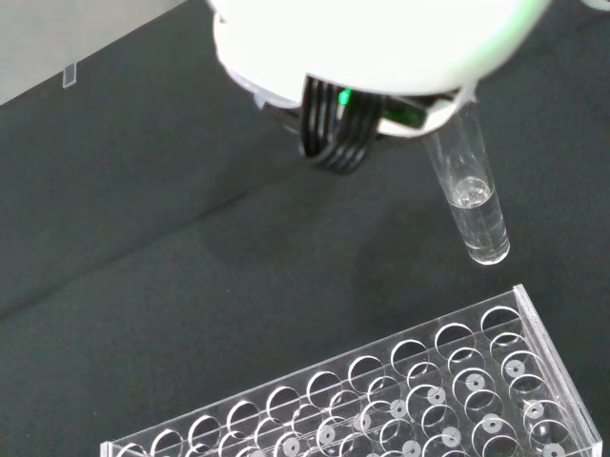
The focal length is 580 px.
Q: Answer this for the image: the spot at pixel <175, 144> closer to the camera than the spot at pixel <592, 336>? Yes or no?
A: No.
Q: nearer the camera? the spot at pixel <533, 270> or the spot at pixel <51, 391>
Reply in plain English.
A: The spot at pixel <533, 270> is closest.
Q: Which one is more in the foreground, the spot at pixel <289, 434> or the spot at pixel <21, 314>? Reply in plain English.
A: Pretty sure it's the spot at pixel <289, 434>.
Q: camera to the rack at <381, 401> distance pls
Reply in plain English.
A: It's roughly 13.7 inches from the lens.
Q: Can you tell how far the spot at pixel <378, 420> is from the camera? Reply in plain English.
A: Approximately 13.6 inches.
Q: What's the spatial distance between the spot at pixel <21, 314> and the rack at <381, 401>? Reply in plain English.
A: About 13.6 inches, straight-line.
